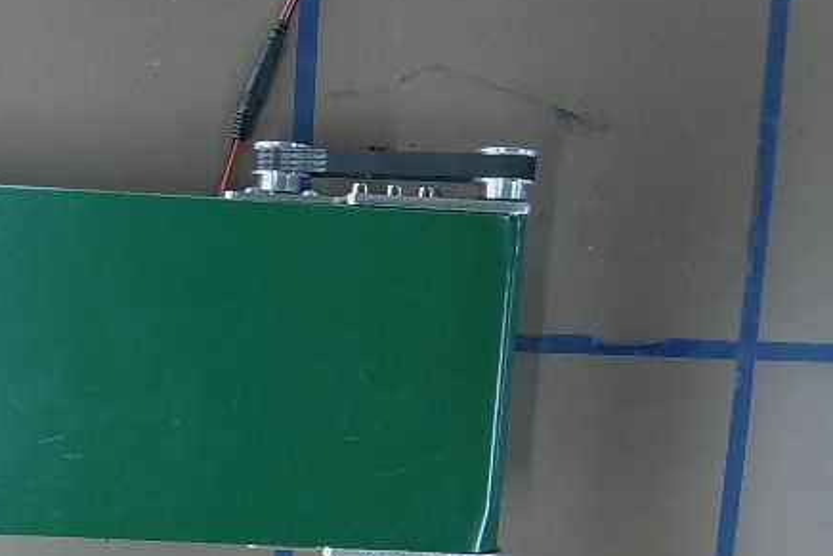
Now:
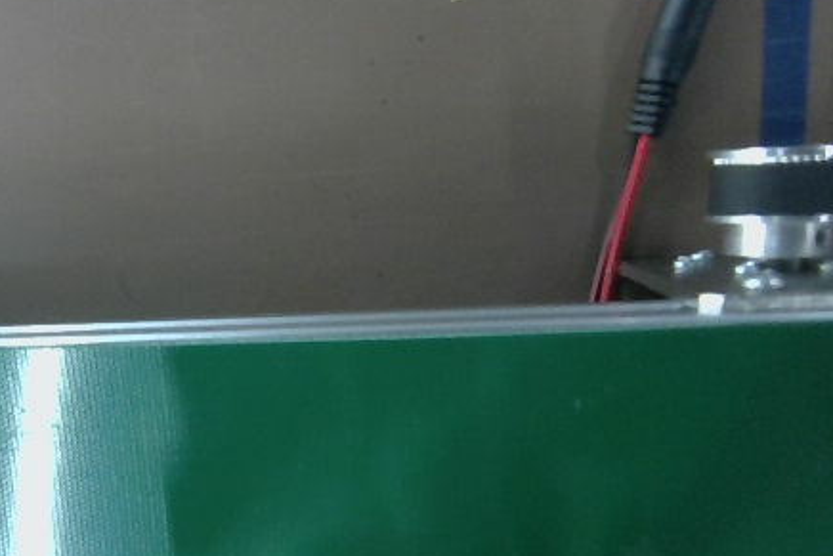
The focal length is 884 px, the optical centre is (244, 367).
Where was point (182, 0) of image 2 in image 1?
[19, 43]
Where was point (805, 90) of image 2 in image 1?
[311, 128]
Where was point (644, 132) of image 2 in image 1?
[237, 137]
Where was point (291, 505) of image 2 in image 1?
[48, 268]
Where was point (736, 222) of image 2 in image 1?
[261, 173]
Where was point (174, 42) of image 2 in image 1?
[13, 63]
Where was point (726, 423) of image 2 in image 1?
[230, 243]
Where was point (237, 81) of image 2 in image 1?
[44, 87]
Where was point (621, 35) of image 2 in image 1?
[231, 91]
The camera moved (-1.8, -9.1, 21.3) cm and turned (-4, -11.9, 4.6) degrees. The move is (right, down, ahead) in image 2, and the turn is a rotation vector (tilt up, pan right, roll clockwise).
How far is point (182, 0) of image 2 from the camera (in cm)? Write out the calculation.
Same point in image 1: (19, 43)
Lens distortion: small
Corrected for the turn = (19, 43) rotated by (4, 11.9, -4.6) degrees = (176, -5)
Shift in x = 176 − 182 = -6 px, too small to triangulate
Depth by eye ≈ 21.9 cm
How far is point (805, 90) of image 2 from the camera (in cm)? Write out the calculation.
Same point in image 1: (311, 128)
Lens distortion: small
Corrected for the turn = (311, 128) rotated by (4, 11.9, -4.6) degrees = (481, 37)
Shift in x = 481 − 805 = -324 px
Pixels from centre = 481 − 244 = 237 px
Depth = (focal length × move right − pixels from centre × move ahead) ÷ shift = (884 × (-1.8) − 237 × 21.3) ÷ (-324) = (-1591.2 − 5048.1) ÷ (-324) = -6639.3 ÷ (-324) = 20.5 cm
